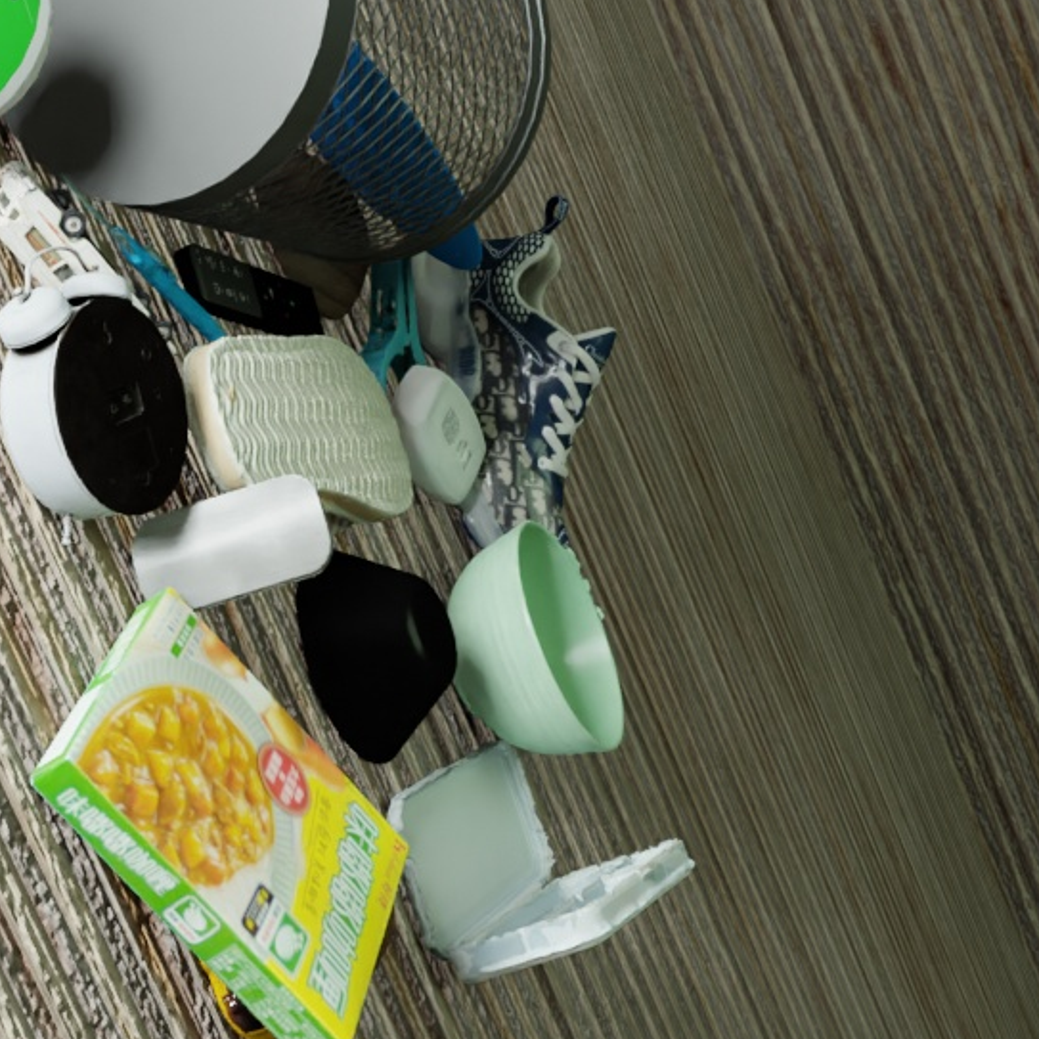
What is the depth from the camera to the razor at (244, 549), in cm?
83.9
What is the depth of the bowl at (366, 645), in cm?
96.2
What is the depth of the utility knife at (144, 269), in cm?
85.6
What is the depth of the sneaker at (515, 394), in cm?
122.0
